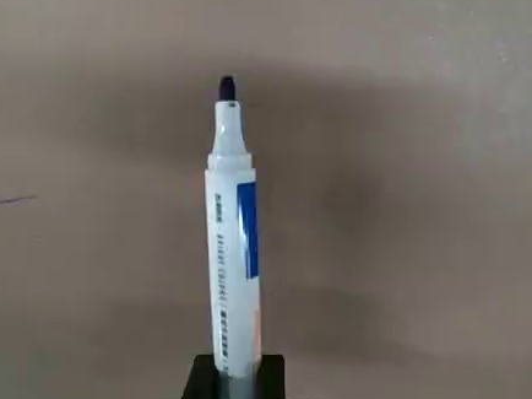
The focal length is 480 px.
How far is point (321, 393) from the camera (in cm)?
19.6
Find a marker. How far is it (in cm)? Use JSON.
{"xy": [231, 176], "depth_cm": 12.4}
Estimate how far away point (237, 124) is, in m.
0.129
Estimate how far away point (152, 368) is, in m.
0.208
